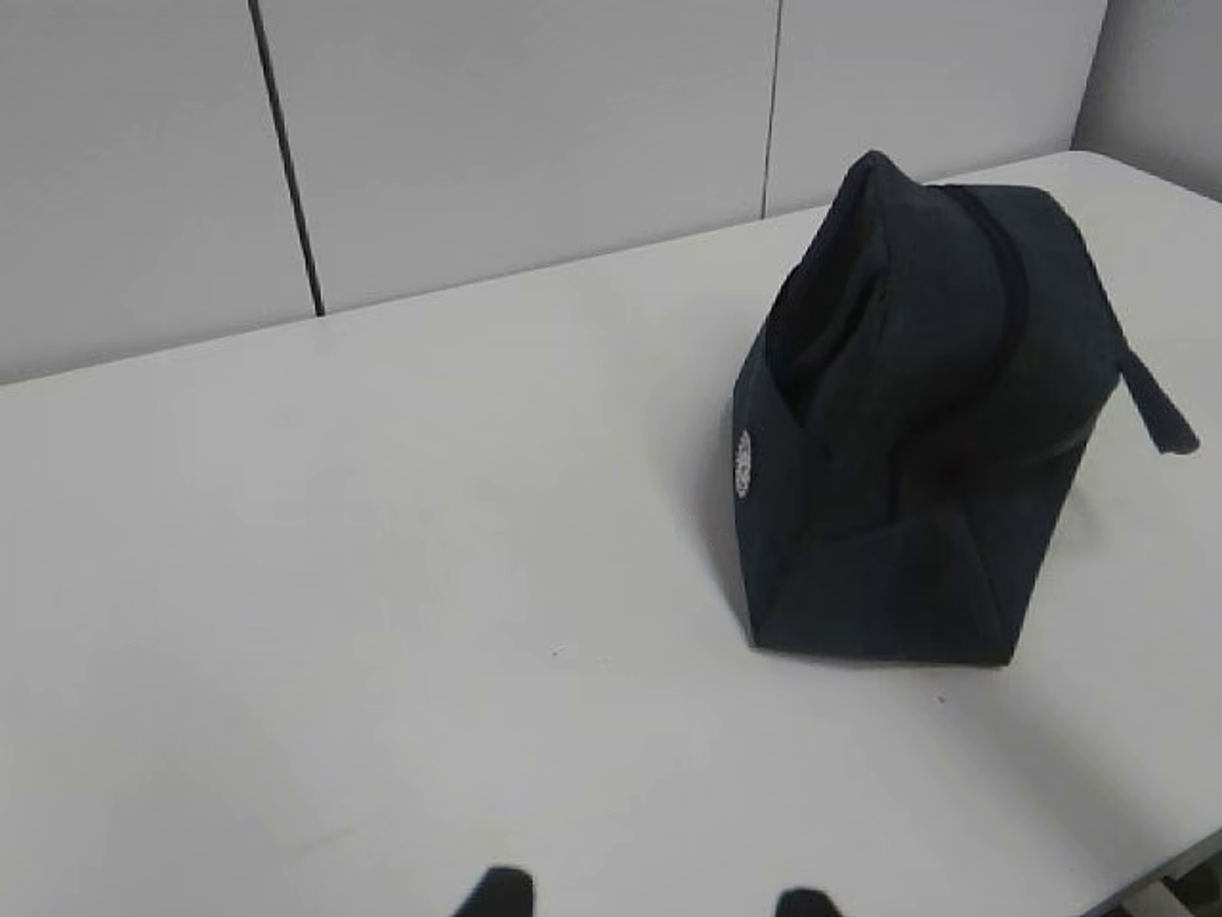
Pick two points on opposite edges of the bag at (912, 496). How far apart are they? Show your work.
Actual span ~ 22.8 cm
Edges: (821, 653), (1072, 225)
Span in the image = sqrt((1072 - 821)**2 + (653 - 225)**2) = 496 px
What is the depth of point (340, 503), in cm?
52.1
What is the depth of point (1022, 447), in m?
0.409
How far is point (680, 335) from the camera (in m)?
0.641
